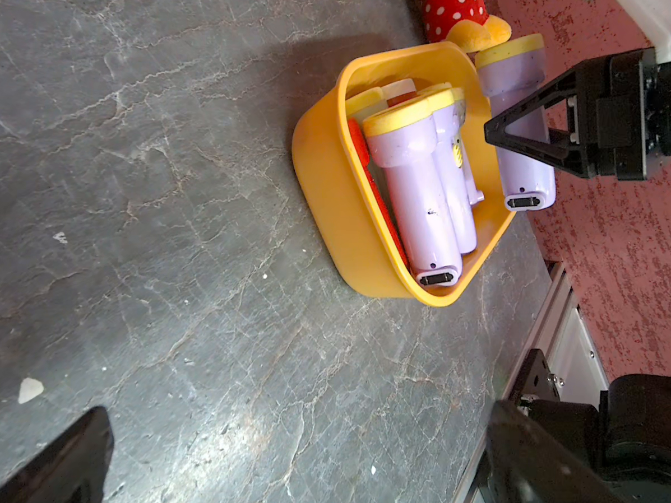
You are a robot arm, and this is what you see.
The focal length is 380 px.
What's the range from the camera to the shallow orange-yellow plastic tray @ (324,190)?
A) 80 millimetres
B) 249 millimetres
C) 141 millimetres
B) 249 millimetres
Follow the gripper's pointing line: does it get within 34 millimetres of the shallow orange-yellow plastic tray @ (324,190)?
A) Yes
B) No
A) Yes
